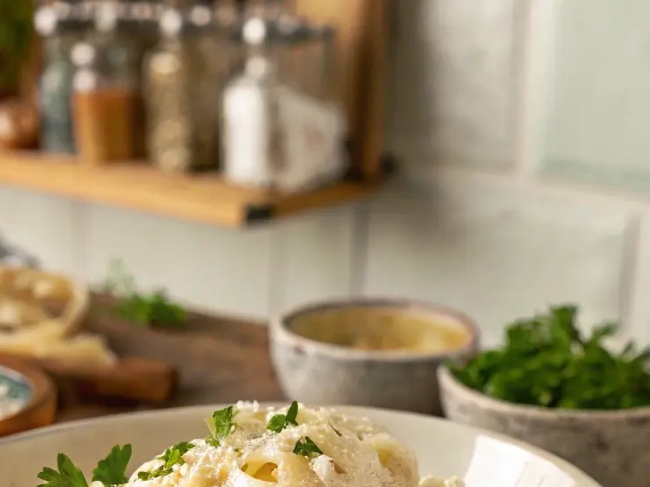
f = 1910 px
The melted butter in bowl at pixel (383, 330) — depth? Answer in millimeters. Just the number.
927
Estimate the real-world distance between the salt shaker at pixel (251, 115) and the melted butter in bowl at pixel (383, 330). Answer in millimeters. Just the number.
300
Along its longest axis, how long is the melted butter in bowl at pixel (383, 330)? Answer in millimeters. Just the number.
87
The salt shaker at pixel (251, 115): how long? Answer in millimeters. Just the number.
104
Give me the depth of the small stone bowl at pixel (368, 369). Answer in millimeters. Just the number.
840
